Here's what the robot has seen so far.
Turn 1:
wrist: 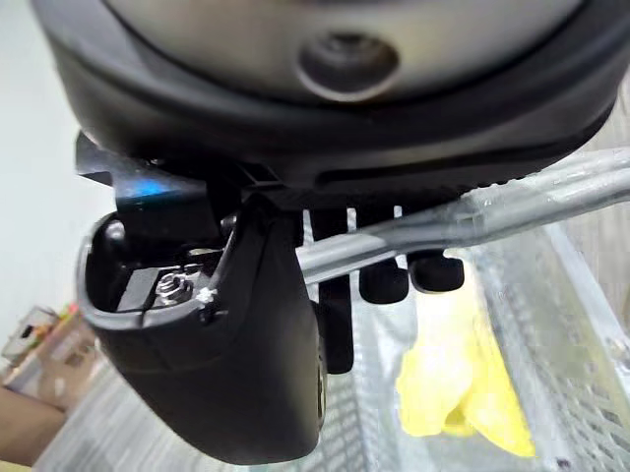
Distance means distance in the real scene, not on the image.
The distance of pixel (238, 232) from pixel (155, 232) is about 0.016 metres.
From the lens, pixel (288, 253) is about 0.071 metres away.
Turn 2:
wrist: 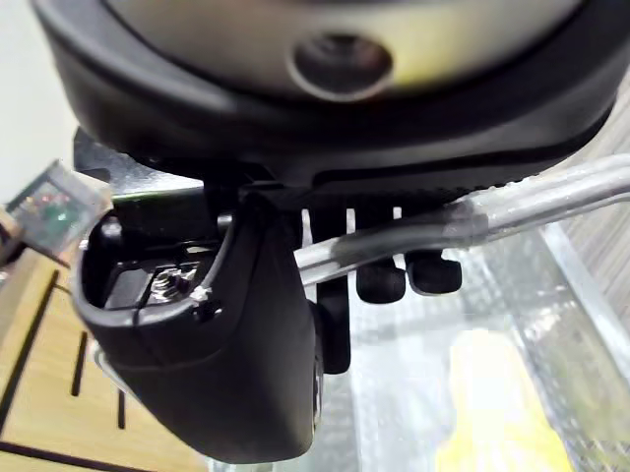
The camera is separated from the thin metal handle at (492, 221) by 0.101 metres.
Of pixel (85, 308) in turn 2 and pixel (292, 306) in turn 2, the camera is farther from pixel (292, 306) in turn 2.
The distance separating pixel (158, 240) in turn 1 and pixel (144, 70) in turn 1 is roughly 0.030 metres.
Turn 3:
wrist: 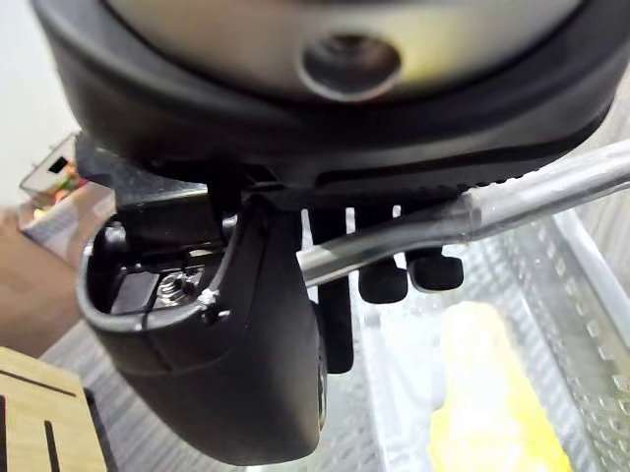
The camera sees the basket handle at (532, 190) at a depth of 0.101 metres.
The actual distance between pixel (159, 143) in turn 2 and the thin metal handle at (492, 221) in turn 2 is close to 0.099 metres.
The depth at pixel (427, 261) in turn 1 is 0.113 metres.
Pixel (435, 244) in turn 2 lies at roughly 0.104 metres from the camera.
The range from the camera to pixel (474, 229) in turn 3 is 0.101 metres.
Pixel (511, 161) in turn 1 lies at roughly 0.061 metres from the camera.
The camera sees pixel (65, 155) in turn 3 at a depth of 1.099 metres.
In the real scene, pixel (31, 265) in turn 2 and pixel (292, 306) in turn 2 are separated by 0.751 metres, point to point.
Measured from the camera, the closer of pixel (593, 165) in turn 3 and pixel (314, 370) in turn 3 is pixel (314, 370) in turn 3.
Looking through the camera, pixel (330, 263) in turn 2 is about 0.105 metres away.
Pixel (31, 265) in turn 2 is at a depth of 0.572 metres.
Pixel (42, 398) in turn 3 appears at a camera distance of 0.519 metres.
